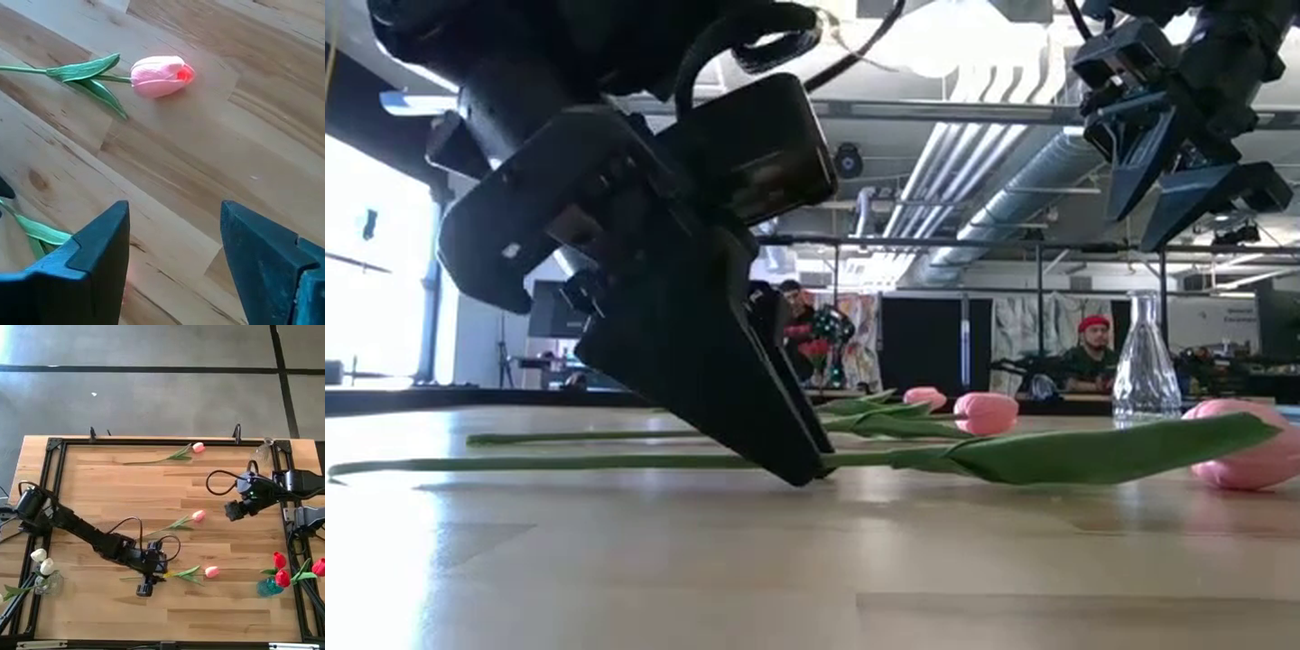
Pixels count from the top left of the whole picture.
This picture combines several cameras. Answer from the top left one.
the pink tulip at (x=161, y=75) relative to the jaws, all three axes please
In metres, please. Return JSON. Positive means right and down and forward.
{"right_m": -0.005, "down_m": -0.039, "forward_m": 0.134}

